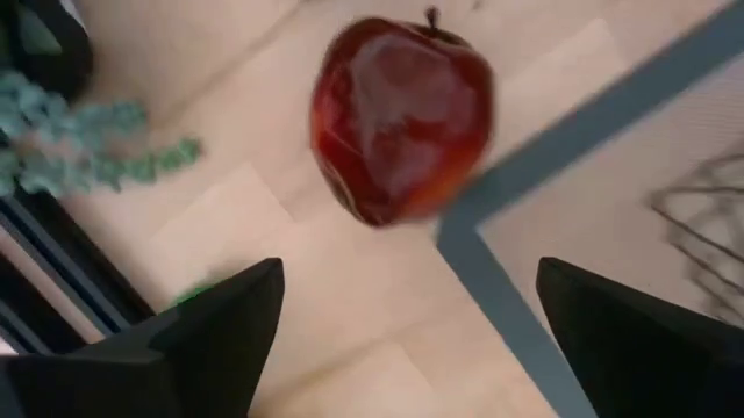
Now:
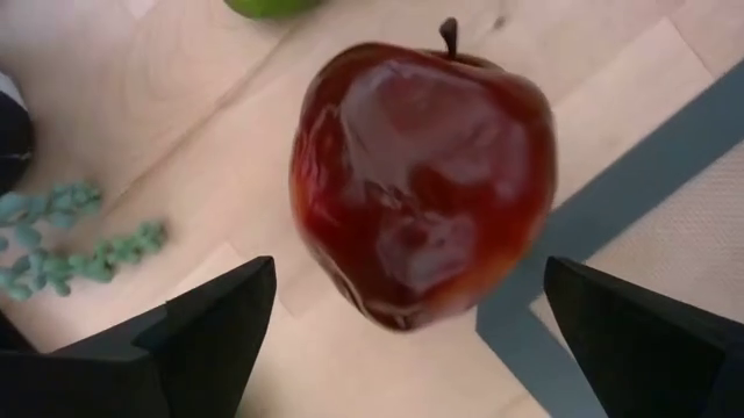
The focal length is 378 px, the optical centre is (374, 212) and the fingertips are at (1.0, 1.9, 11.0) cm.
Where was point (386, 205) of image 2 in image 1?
[377, 134]
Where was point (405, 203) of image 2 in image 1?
[390, 134]
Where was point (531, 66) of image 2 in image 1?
[496, 43]
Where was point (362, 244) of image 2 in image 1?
[359, 161]
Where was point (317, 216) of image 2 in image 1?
[331, 137]
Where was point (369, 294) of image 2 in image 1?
[360, 197]
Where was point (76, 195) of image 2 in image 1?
[131, 111]
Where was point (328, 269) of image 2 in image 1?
[331, 181]
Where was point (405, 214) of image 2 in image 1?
[390, 141]
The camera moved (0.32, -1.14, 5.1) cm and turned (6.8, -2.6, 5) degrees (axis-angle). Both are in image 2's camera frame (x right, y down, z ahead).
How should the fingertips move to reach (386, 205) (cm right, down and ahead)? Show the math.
In image 1: (377, 134)
Lens distortion: small
Without the rotation = (377, 134) rotated by (-6.8, 2.6, -5) degrees = (389, 179)
Parallax in y = 179 - 205 = -26 px
Pixels from centre = 179 - 212 = -33 px
Depth = (focal length * move down - pixels from centre * move ahead) / parallax = (378 * (-1.14) - (-33) * 5.1) / (-26) = (-430.92 - (-168.3)) / (-26) = -262.62 / (-26) = 10.1 cm
Right of the camera = (x - centre x) * depth / focal length = (386 - 374) * 10.1 / 378 = 0.3 cm
Down from the camera = (y - centre y) * depth / focal length = (205 - 212) * 10.1 / 378 = -0.2 cm
Offset = (right, down, depth) - fingertips = (0.3, -0.2, 10.1) - (1.0, 1.9, 11.0) = (-0.7, -2.1, -0.9) cm
If I closed now, would that point be between the fingertips? no
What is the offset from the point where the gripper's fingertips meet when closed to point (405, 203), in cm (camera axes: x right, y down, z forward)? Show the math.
In image 1: (390, 134)
Lens distortion: small
Without the rotation = (390, 134) rotated by (-6.8, 2.6, -5) degrees = (402, 178)
Parallax in y = 178 - 203 = -25 px
Pixels from centre = 178 - 212 = -34 px
Depth = (focal length * move down - pixels from centre * move ahead) / parallax = (378 * (-1.14) - (-34) * 5.1) / (-25) = (-430.92 - (-173.4)) / (-25) = -257.52 / (-25) = 10.3 cm
Right of the camera = (x - centre x) * depth / focal length = (405 - 374) * 10.3 / 378 = 0.8 cm
Down from the camera = (y - centre y) * depth / focal length = (203 - 212) * 10.3 / 378 = -0.2 cm
Offset = (right, down, depth) - fingertips = (0.8, -0.2, 10.3) - (1.0, 1.9, 11.0) = (-0.2, -2.1, -0.7) cm
If I closed now, would that point be between the fingertips? no
